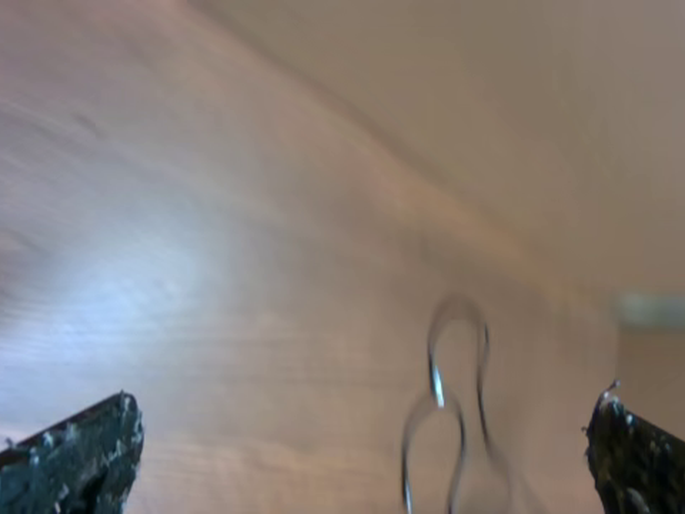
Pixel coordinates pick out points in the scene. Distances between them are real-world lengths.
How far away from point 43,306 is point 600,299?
3.376 ft

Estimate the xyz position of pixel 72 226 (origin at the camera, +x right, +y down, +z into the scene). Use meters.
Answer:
(-0.204, -0.023, 0.361)

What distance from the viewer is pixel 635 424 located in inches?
3.04

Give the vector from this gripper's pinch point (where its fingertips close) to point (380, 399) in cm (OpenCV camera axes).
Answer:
(4.1, 13.7, 46.0)

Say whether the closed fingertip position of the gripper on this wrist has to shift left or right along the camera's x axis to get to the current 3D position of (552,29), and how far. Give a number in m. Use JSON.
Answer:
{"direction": "right", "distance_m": 0.168}

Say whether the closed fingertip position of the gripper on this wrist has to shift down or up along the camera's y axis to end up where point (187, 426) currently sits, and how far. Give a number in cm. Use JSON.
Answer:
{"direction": "down", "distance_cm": 11.2}

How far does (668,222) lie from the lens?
62.4 centimetres

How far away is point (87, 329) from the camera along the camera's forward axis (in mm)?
364

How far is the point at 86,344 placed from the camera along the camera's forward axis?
14.27 inches

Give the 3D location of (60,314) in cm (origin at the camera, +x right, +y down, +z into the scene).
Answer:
(-20.7, 4.3, 35.3)

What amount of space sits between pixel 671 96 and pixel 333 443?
0.482 m

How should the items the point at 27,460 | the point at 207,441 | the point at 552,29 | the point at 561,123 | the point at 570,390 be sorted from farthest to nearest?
the point at 570,390, the point at 561,123, the point at 207,441, the point at 552,29, the point at 27,460

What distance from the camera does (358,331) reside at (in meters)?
0.539

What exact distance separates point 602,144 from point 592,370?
64.0 centimetres

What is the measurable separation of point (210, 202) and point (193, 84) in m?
0.107

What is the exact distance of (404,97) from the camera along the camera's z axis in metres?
0.498

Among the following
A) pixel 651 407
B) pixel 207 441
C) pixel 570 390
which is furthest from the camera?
pixel 651 407

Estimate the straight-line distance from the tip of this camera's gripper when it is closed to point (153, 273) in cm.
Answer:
34.3

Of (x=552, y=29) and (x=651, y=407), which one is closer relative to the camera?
(x=552, y=29)

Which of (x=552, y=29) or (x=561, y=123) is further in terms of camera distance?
(x=561, y=123)

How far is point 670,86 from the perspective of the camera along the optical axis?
39.5 centimetres

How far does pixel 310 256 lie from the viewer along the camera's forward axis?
501 millimetres

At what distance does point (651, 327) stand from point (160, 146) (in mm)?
1107

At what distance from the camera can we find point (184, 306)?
413 mm

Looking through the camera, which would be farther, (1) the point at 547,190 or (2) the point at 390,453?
(1) the point at 547,190

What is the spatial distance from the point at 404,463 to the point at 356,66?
46.9 centimetres

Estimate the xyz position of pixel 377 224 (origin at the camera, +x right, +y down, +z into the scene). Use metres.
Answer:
(0.044, -0.039, 0.567)
